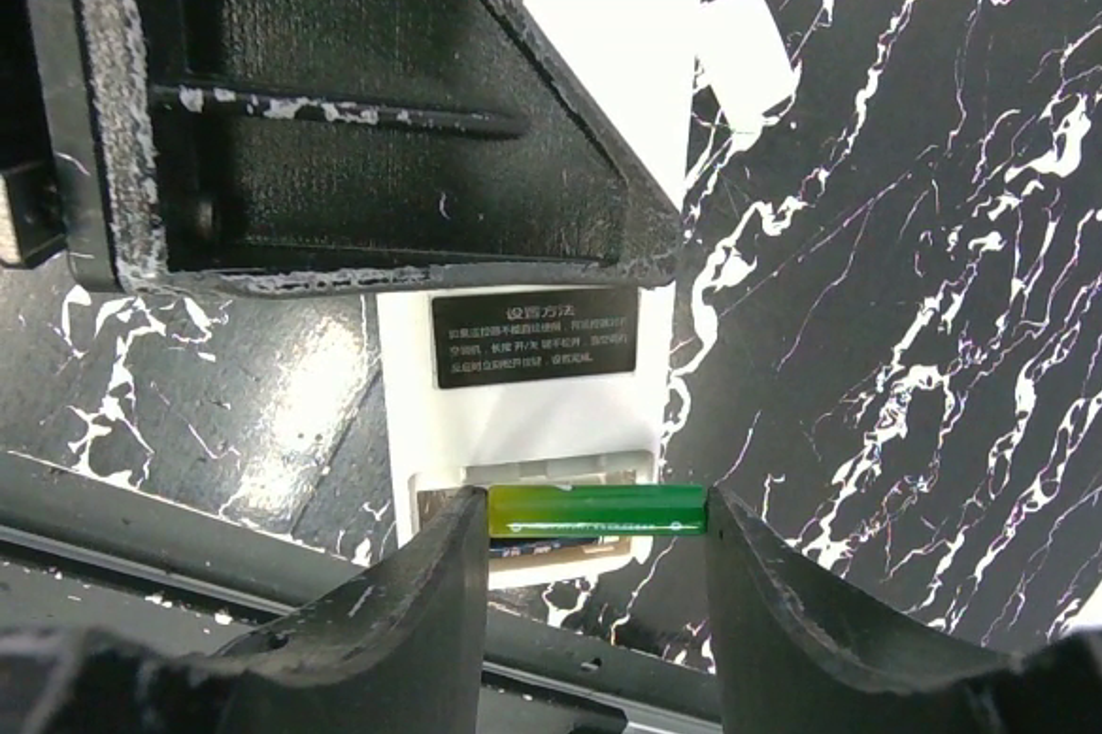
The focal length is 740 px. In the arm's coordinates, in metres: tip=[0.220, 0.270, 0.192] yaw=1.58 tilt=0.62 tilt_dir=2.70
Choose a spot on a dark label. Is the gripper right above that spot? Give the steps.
Dark label: at (510, 338)
Going straight down, the gripper lands at: (602, 509)
Error right in the picture ≈ -0.017 m
Error up in the picture ≈ 0.037 m
Picture right, in the arm's axes = (cos(yaw), sin(yaw)) = (cos(1.58), sin(1.58)) = (-0.009, 1.000)
Picture up, in the arm's axes = (-sin(yaw), cos(yaw)) = (-1.000, -0.009)
Move = error right × picture right + error up × picture up = -0.017 × (-0.009, 1.000) + 0.037 × (-1.000, -0.009) = (-0.037, -0.017) m
New position = tip + move = (0.220, 0.270) + (-0.037, -0.017) = (0.183, 0.253) m
Distance to move = √((-0.037)² + (-0.017)²) = 0.041 m
Lined up (within 0.02 m)? 0.041 ≥ 0.02, so no
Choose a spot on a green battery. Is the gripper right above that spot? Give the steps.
Green battery: at (542, 510)
Going straight down, the gripper lands at: (602, 509)
Error right in the picture ≈ -0.012 m
Error up in the picture ≈ 0.003 m
Picture right, in the arm's axes = (cos(yaw), sin(yaw)) = (cos(1.58), sin(1.58)) = (-0.009, 1.000)
Picture up, in the arm's axes = (-sin(yaw), cos(yaw)) = (-1.000, -0.009)
Move = error right × picture right + error up × picture up = -0.012 × (-0.009, 1.000) + 0.003 × (-1.000, -0.009) = (-0.003, -0.012) m
New position = tip + move = (0.220, 0.270) + (-0.003, -0.012) = (0.217, 0.258) m
Distance to move = √((-0.003)² + (-0.012)²) = 0.012 m
Lined up (within 0.02 m)? 0.012 < 0.02, so yes
